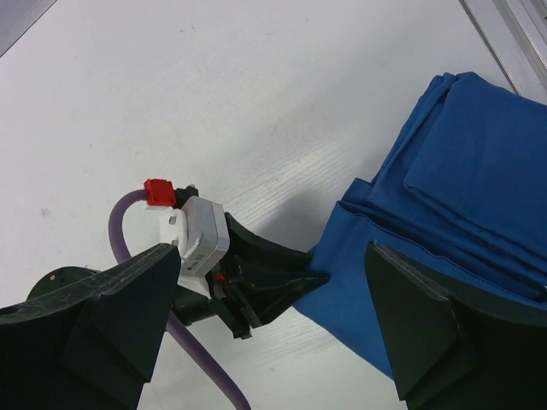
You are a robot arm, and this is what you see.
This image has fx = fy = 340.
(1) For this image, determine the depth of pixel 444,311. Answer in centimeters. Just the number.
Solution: 8.2
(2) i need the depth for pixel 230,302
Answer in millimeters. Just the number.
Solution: 267
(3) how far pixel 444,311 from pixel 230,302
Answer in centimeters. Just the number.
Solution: 20.7
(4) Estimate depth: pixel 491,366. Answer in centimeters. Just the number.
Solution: 6.4
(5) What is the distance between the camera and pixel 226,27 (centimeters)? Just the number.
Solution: 40.4
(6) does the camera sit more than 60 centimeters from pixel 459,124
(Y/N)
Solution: N
